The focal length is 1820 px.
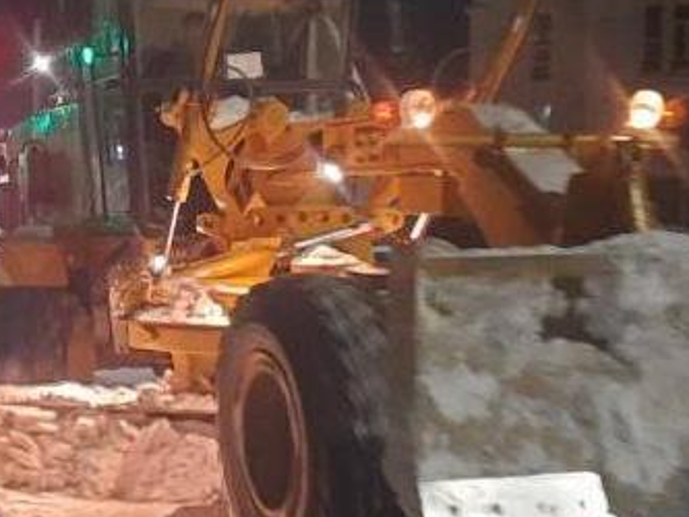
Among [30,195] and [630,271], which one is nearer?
[630,271]

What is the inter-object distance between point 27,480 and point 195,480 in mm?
977

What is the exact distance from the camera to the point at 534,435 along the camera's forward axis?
6.09 metres

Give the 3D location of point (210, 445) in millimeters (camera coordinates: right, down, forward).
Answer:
(-693, 966, 9401)

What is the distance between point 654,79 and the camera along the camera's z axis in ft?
158

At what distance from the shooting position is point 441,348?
19.8ft

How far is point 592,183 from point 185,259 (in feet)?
9.45

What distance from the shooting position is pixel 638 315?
619 cm

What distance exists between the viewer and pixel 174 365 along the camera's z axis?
399 inches

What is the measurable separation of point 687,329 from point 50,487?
4366 millimetres

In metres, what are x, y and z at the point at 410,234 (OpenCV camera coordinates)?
(0.34, -0.12, 9.33)

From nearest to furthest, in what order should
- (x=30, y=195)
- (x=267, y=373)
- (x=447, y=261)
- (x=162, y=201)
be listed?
(x=447, y=261) < (x=267, y=373) < (x=162, y=201) < (x=30, y=195)

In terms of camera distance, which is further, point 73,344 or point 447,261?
point 73,344

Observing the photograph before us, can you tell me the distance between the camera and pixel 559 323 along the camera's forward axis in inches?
243

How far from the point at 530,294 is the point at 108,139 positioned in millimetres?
5503

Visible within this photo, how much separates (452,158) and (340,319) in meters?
2.19

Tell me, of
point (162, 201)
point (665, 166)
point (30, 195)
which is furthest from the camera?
point (30, 195)

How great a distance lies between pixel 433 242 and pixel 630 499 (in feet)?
3.57

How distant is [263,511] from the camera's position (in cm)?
717

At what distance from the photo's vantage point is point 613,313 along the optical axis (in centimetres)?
617

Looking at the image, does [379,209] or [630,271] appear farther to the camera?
[379,209]

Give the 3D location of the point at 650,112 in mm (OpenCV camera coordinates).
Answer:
(1478, -704, 8721)

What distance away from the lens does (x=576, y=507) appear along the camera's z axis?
19.7 feet
